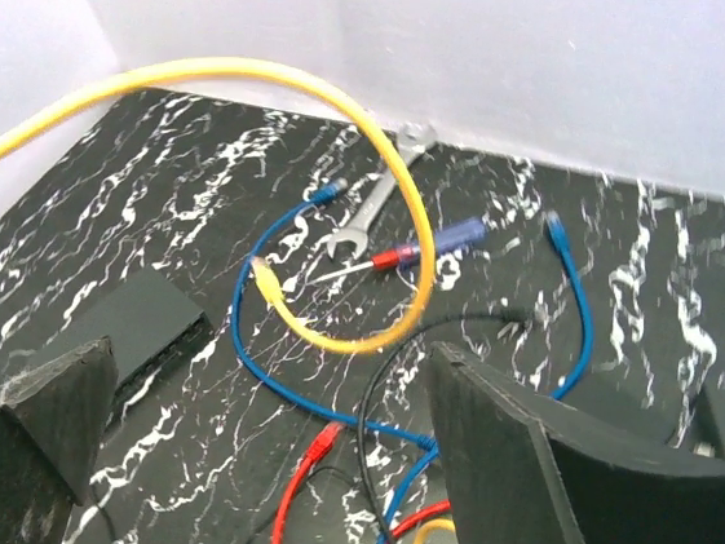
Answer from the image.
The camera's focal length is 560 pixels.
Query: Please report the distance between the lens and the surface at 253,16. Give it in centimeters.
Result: 69.7 cm, roughly.
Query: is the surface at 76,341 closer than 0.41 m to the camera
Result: nope
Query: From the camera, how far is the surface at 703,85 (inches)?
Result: Looks like 21.3 in.
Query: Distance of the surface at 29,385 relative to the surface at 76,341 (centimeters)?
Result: roughly 47.7 cm
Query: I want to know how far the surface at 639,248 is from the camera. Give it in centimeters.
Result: Approximately 56.7 cm.
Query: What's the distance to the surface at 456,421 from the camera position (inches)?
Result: 4.9 in, roughly.
